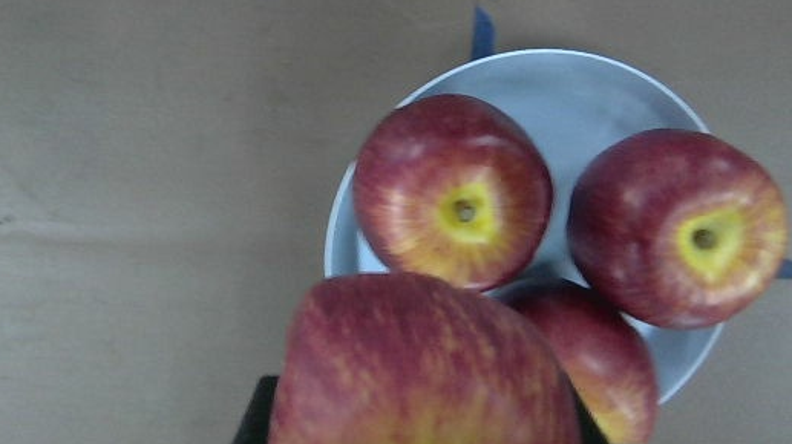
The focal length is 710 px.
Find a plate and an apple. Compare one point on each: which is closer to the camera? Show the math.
Plate: at (576, 100), depth ≈ 31.4 cm
Apple: at (423, 403), depth ≈ 11.0 cm
Depths: 11.0 < 31.4
Closer to the camera: apple
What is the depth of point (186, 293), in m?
0.329
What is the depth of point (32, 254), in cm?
32.5
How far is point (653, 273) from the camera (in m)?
0.258
